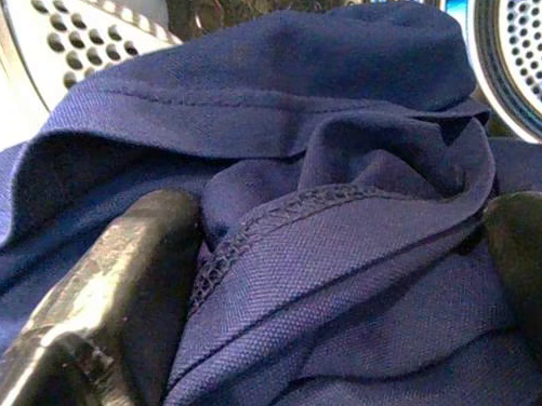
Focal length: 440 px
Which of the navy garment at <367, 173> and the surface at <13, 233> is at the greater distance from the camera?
the navy garment at <367, 173>

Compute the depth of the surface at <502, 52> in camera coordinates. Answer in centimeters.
50.5 centimeters

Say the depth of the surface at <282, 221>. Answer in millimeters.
79 millimeters

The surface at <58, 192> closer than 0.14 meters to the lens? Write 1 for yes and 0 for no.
1

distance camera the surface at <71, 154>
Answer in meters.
0.087 meters

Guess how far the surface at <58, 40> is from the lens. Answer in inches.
5.2 inches

